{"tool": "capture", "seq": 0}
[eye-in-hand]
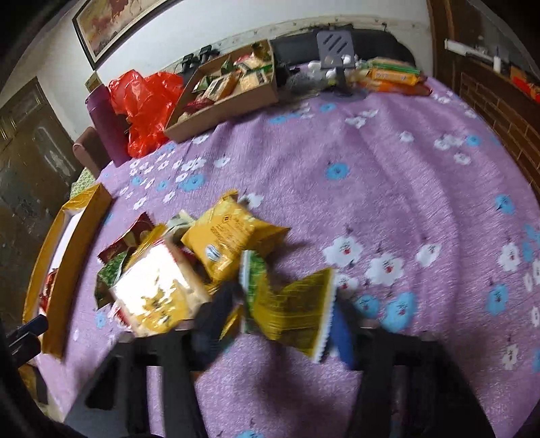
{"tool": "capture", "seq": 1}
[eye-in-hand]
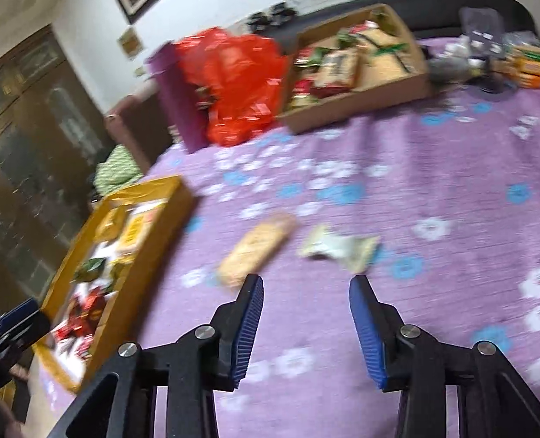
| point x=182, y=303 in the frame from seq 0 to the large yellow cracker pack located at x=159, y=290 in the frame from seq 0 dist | 0.022 m. |
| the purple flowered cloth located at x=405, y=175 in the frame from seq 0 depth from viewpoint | 0.154 m. |
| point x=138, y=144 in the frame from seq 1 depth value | 1.316 m. |
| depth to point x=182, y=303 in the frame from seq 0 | 0.119 m. |
